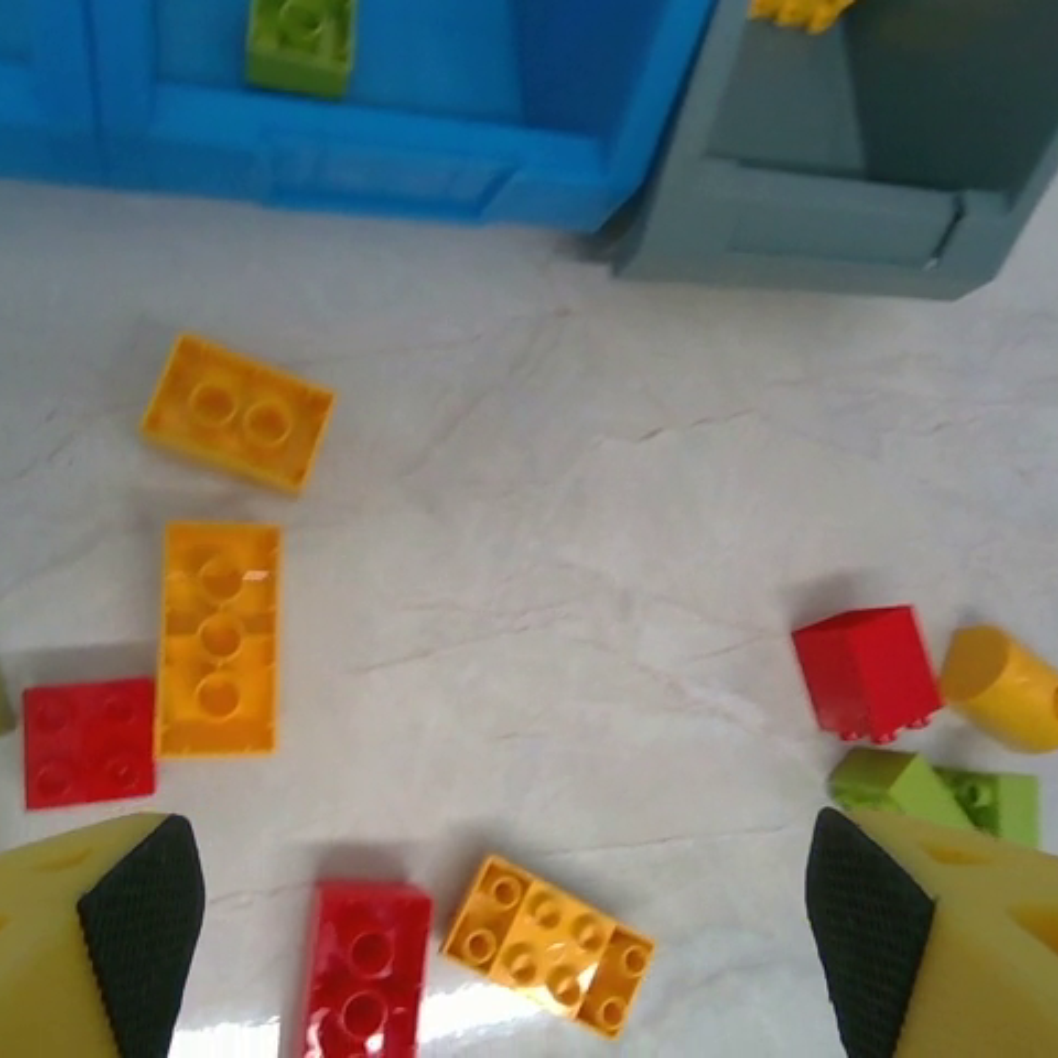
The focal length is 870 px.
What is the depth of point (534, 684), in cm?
28.7
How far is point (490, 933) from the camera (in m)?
0.250
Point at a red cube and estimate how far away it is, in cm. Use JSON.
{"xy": [867, 671], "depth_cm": 29.6}
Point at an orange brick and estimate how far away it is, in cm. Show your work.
Position in the image: (549, 944)
Endpoints: (525, 995), (576, 897)
Span in pixels = sqrt((576 - 525)^2 + (995 - 897)^2) = 110 px
Actual span: about 3.1 cm
Depth = focal length * actual span / span in pixels = 870 * 3.1 / 110 = 24.5 cm
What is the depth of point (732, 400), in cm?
33.0
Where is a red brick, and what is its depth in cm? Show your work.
Position in the image: (355, 981)
Endpoints: (306, 965), (425, 976)
Span in pixels = sqrt((425 - 306)^2 + (976 - 965)^2) = 120 px
Actual span: about 3.3 cm
Depth = focal length * actual span / span in pixels = 870 * 3.3 / 120 = 23.9 cm
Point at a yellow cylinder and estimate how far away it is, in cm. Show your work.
Position in the image: (1012, 686)
Endpoints: (984, 730), (1036, 656)
Span in pixels = sqrt((1036 - 984)^2 + (730 - 656)^2) = 90 px
Actual span: about 3.4 cm
Depth = focal length * actual span / span in pixels = 870 * 3.4 / 90 = 32.9 cm
